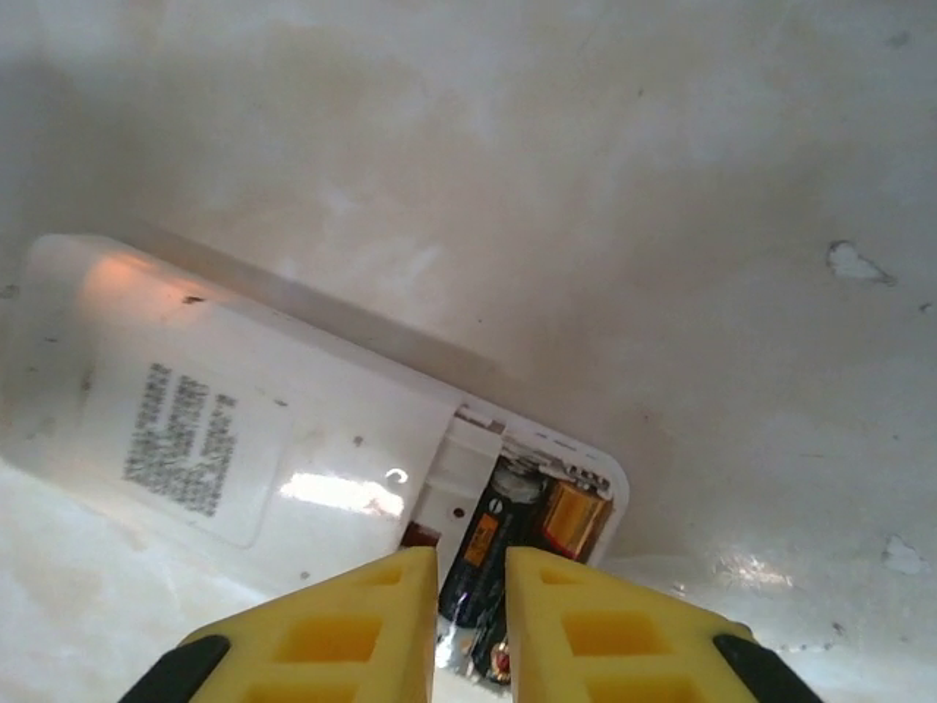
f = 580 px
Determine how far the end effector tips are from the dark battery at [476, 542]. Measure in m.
0.013m
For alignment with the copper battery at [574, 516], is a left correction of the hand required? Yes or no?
No
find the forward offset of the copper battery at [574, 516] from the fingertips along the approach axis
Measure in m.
0.012m
